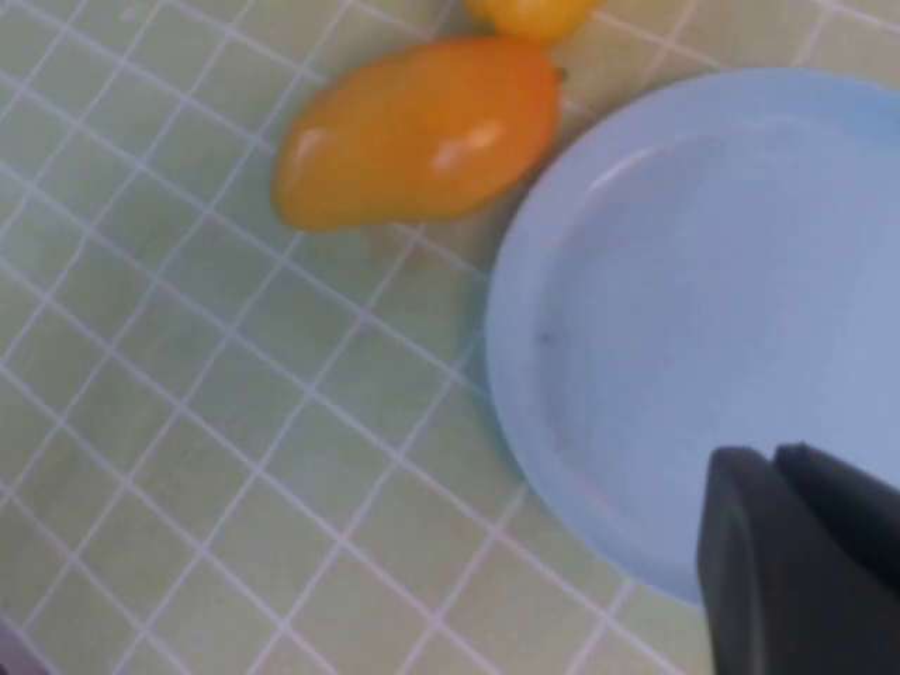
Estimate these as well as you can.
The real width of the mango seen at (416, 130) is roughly 6.5 centimeters.
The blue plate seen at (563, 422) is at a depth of 31.9 centimeters.
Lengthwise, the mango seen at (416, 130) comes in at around 10.9 centimeters.
